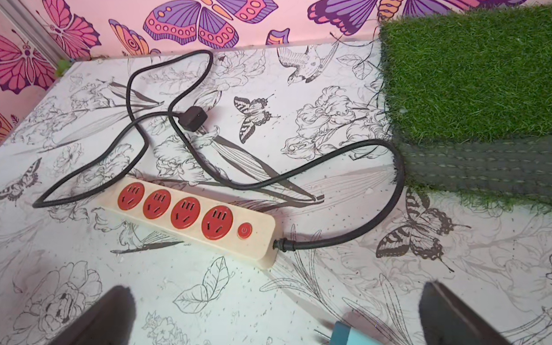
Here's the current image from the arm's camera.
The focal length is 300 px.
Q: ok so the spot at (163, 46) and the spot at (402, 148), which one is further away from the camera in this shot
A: spot at (163, 46)
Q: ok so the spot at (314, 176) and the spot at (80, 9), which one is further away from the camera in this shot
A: spot at (80, 9)
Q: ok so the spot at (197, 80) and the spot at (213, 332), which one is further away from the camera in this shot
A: spot at (197, 80)
